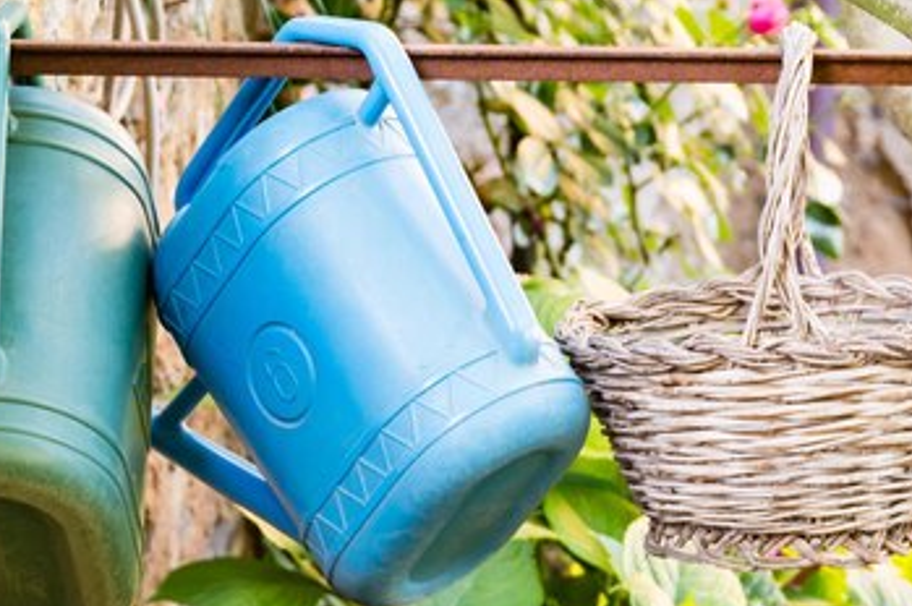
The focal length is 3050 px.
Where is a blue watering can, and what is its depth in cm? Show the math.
Pixel: (361, 333)
Opposite edges: (278, 35), (445, 583)
Apparent span = √((445 − 278)² + (583 − 35)²) = 573 px
True span ≈ 33.1 cm
Distance from the camera = focal length × true span ÷ apparent span = 3050 × 33.1 ÷ 573 = 176.2 cm
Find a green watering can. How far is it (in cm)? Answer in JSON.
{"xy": [11, 364], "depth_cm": 171.6}
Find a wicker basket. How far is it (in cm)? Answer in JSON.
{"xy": [787, 387], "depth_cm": 172.2}
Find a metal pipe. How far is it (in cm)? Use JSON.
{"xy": [427, 63], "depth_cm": 183.7}
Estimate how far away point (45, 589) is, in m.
1.781
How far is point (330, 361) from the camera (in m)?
1.748
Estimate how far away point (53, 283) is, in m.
1.757
